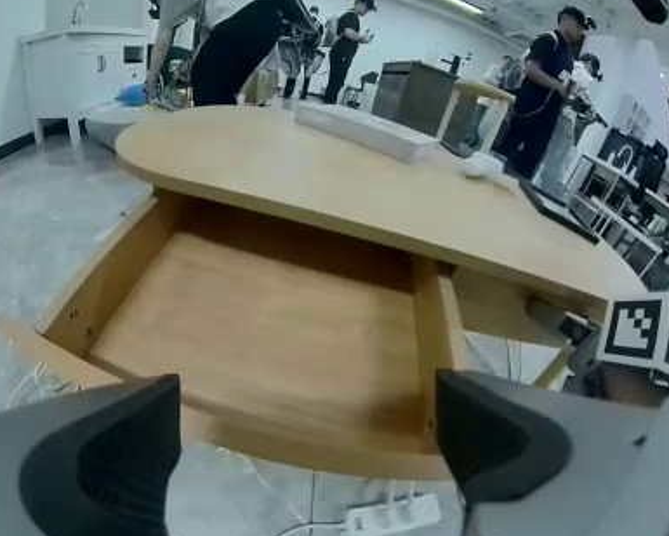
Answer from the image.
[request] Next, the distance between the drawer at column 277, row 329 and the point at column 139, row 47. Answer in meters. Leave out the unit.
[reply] 2.736
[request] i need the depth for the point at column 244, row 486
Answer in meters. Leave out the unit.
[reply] 0.376
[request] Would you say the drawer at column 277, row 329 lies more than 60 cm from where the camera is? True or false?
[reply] false
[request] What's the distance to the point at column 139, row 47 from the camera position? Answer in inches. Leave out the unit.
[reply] 56.2
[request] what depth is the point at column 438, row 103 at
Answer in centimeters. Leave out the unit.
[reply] 132.5
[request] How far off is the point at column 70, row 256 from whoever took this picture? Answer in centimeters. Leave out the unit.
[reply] 60.7
